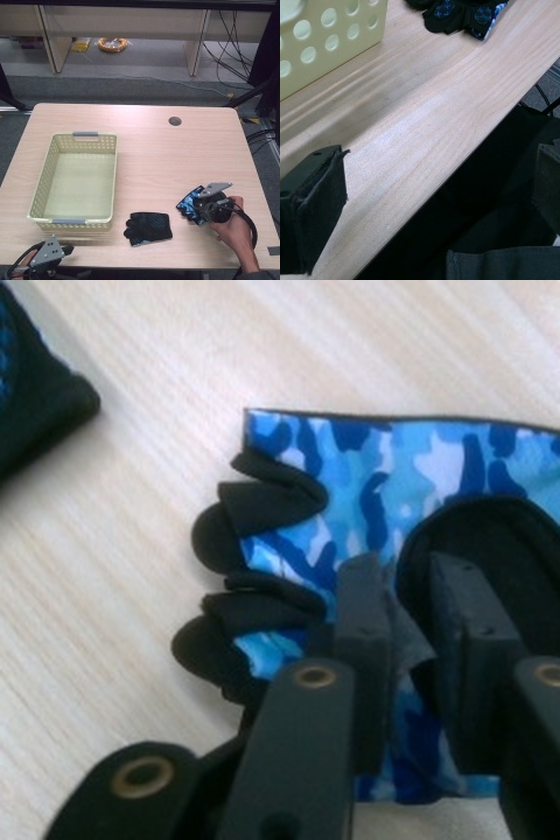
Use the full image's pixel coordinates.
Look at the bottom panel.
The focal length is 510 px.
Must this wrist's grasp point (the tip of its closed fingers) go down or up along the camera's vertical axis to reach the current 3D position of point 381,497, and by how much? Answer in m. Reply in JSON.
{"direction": "up", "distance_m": 0.019}

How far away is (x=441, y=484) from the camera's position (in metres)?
0.094

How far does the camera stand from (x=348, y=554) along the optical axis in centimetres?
9.1

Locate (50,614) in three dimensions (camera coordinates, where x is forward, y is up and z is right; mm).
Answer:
(121, -12, -50)

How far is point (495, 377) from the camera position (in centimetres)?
13.2

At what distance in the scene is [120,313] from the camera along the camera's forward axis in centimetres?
14.5

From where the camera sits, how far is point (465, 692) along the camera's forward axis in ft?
0.231

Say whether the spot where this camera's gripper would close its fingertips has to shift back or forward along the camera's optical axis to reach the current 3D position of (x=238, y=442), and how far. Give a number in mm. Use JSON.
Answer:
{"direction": "forward", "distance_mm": 21}

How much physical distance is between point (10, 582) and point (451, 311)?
0.134m

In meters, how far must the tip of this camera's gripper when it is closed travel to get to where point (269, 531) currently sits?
0.031

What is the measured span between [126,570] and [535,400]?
0.373ft

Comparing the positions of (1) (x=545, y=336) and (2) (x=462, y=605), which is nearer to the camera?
(2) (x=462, y=605)

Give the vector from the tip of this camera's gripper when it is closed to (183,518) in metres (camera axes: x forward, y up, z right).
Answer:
(0.016, 0.016, -0.048)

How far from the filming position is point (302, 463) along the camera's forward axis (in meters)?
0.115

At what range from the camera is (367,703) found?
0.070 m

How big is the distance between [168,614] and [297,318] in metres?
0.088

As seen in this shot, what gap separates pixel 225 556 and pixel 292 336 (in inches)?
2.62

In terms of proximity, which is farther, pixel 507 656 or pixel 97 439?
pixel 97 439

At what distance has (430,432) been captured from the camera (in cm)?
11.3

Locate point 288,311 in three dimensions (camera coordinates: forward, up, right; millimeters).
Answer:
(142, 69, 3)

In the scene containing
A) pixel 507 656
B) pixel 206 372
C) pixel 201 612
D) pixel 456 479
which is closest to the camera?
pixel 507 656

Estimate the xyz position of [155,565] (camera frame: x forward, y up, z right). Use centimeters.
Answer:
(12.3, -0.1, -2.8)

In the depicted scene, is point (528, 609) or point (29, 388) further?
point (29, 388)

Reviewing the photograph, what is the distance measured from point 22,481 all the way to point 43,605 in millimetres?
32

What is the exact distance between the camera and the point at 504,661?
0.069m

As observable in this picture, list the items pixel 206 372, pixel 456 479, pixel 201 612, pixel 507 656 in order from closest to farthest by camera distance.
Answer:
1. pixel 507 656
2. pixel 456 479
3. pixel 201 612
4. pixel 206 372

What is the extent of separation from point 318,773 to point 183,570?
0.077 m
